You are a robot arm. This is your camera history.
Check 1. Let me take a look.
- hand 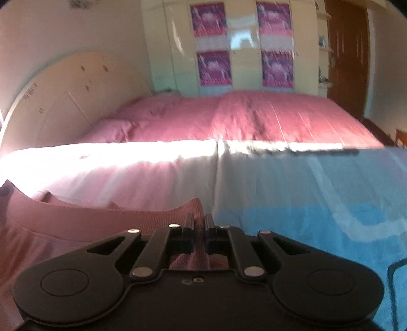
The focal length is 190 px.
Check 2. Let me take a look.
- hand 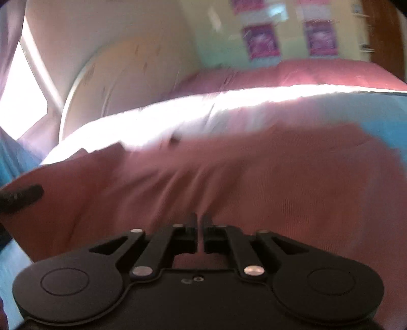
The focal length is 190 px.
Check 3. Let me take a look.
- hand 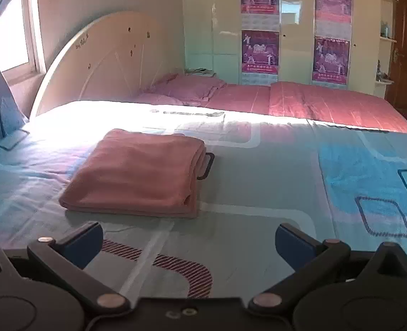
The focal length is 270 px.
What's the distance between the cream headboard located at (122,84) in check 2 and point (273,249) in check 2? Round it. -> 126 cm.
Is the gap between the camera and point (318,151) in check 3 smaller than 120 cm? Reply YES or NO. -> YES.
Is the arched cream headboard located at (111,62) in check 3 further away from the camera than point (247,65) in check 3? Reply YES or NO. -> NO.
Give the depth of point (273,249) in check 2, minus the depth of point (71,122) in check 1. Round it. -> -93 cm.
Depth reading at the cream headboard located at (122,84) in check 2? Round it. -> 104 cm.
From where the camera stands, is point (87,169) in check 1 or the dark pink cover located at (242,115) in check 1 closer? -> Point (87,169) in check 1.
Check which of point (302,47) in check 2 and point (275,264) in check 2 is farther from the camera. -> Point (302,47) in check 2.
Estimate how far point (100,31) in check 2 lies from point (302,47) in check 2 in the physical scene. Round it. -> 203 cm.
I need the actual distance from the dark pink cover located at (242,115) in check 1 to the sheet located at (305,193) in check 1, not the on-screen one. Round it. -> 90 cm.
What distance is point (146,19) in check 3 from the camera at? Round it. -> 168 cm.
